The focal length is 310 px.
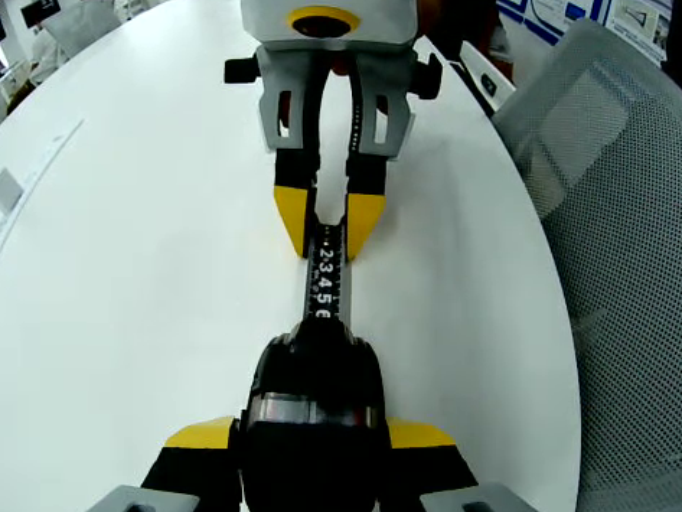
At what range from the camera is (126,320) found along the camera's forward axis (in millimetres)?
169

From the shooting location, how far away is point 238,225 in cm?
21.3

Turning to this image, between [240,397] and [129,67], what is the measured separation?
0.652 m

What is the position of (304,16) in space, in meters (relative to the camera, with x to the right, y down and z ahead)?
(-0.012, -0.092, 0.091)

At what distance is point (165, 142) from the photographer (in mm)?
268

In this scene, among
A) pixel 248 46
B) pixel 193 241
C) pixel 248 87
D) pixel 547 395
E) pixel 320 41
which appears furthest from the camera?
pixel 248 46

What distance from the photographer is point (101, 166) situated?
0.825 ft

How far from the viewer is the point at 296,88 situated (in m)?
0.149

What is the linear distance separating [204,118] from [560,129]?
38.5 cm

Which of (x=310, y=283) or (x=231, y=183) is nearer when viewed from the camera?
(x=310, y=283)

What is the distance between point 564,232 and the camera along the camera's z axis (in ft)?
0.761

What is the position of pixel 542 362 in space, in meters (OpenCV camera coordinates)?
(0.140, 0.071, 0.170)

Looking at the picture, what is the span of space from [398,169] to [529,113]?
0.197 metres

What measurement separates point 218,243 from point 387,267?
4.63 inches

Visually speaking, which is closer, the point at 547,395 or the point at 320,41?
the point at 320,41

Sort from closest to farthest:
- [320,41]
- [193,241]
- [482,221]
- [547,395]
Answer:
[320,41] < [547,395] < [193,241] < [482,221]

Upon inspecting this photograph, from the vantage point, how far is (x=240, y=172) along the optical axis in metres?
0.243

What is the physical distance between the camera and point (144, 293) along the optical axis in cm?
18.0

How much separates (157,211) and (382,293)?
18.8cm

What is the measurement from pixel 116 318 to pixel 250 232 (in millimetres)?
116

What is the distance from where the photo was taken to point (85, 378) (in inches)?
5.62

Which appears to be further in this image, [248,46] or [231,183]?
[248,46]

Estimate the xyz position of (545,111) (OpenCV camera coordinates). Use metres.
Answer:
(0.234, -0.166, 0.264)
